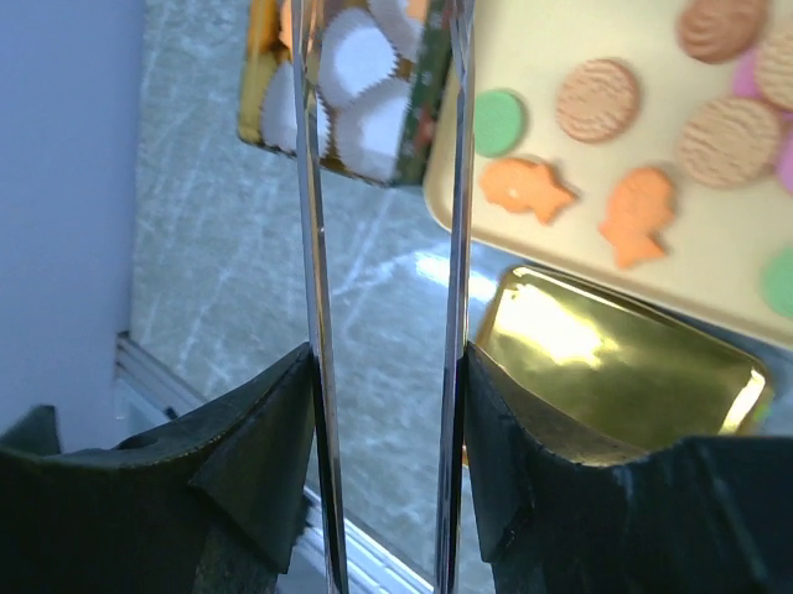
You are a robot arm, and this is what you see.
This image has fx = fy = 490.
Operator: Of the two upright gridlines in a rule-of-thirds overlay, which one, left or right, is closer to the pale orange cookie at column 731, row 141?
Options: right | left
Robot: right
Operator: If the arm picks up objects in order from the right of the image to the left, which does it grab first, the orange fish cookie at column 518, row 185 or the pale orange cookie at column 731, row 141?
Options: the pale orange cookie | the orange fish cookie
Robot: the pale orange cookie
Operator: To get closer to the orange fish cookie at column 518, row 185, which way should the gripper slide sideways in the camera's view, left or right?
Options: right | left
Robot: right
